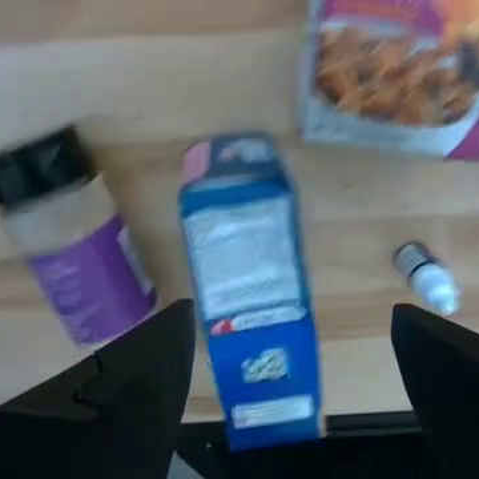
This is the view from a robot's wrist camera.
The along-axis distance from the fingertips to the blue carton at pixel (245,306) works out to 2 in.
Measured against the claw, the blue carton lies left.
